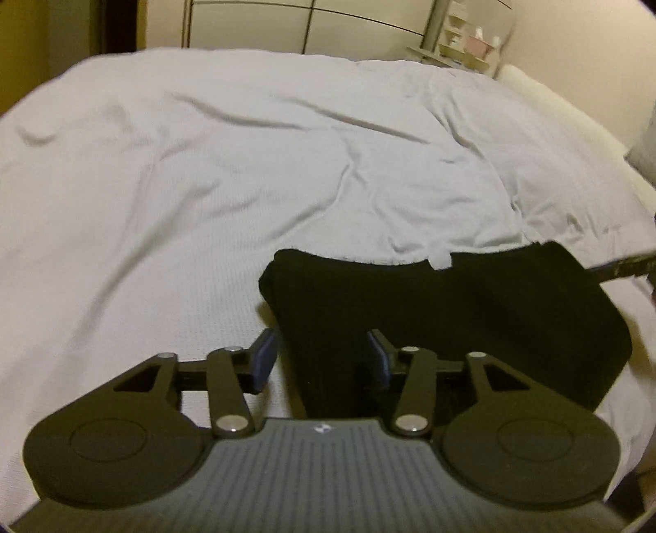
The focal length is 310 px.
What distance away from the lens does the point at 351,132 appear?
1.728 feet

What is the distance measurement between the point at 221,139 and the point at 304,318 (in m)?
0.34

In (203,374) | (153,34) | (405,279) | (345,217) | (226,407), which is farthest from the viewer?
(153,34)

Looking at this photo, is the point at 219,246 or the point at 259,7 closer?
the point at 219,246

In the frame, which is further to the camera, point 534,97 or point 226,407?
point 534,97

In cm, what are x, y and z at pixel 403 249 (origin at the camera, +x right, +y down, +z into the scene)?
(9.3, -1.4, 34.8)

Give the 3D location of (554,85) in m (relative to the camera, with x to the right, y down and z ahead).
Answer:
(1.183, -0.904, 1.015)

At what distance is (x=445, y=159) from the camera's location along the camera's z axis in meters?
0.53

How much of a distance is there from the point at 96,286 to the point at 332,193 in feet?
0.98

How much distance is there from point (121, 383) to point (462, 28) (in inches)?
93.20

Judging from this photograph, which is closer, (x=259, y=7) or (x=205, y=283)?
(x=205, y=283)

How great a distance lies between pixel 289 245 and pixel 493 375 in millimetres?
245

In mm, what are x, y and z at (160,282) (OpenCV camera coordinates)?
(-135, 17, 224)

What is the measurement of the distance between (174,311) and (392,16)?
7.453ft

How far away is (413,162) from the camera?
19.41 inches

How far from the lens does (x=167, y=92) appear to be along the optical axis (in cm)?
43.1

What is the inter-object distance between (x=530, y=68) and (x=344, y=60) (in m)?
1.10

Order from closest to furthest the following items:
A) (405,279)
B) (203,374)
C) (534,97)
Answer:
(203,374), (405,279), (534,97)

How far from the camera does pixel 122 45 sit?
6.233ft

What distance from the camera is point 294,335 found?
0.18 meters

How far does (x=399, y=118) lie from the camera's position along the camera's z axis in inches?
24.42

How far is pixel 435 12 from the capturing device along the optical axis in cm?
155.6

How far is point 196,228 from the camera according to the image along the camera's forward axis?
0.934 feet
